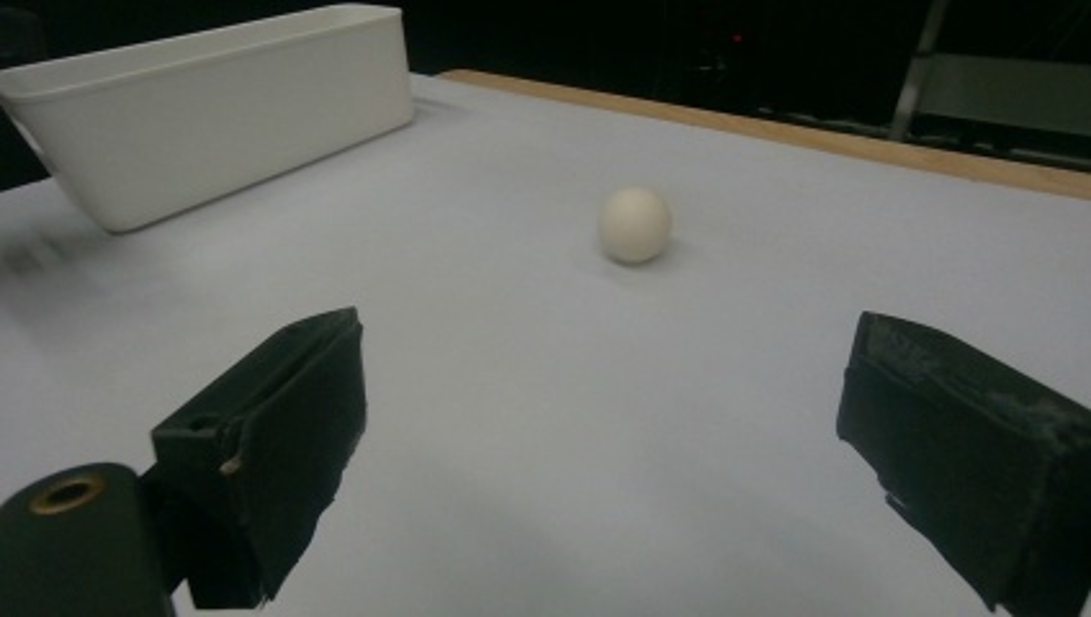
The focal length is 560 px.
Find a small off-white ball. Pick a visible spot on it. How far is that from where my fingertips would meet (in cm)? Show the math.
Where the fingertips would meet: pixel (588, 350), depth ≈ 11.2 cm
Small off-white ball: pixel (634, 217), depth ≈ 28.6 cm
Ahead = object depth - fingertip depth = 28.6 - 11.2 = 17.4 cm
Right of the fingertips ≈ 3.8 cm
Down from the fingertips ≈ -5.6 cm
Total distance = √(ahead² + right² + down²) = √(17.4² + 3.8² + (-5.6)²) = 18.7 cm
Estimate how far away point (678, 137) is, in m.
0.446
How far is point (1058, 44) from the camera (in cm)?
127.7
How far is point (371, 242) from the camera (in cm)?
34.7
